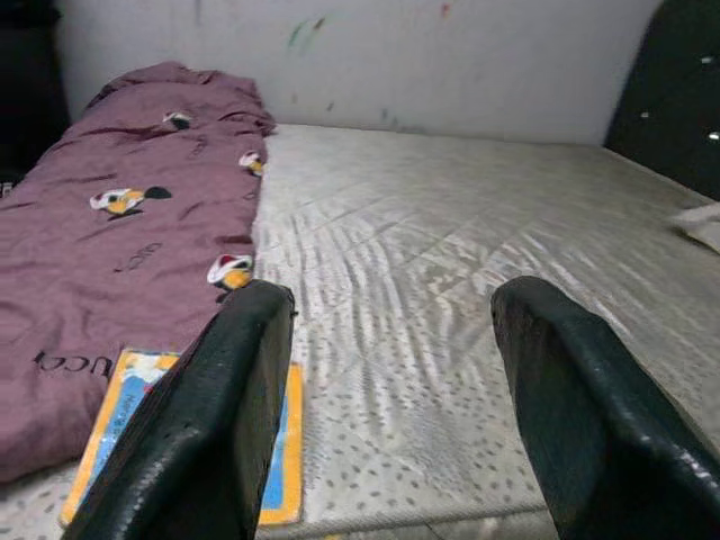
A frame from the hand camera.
Of the surface at (116, 321) and the surface at (231, 180), the more distant from the viewpoint is the surface at (231, 180).
The offset in depth of the surface at (461, 233) relative to the surface at (537, 378) is 82.2 cm.
The vector from the surface at (435, 214) to the surface at (116, 321) has a length of 64.3 cm.
Between the surface at (448, 349) and the surface at (435, 214), the one that comes first in depth is the surface at (448, 349).
Measured from the camera, the surface at (90, 158) is 95.7 cm away.
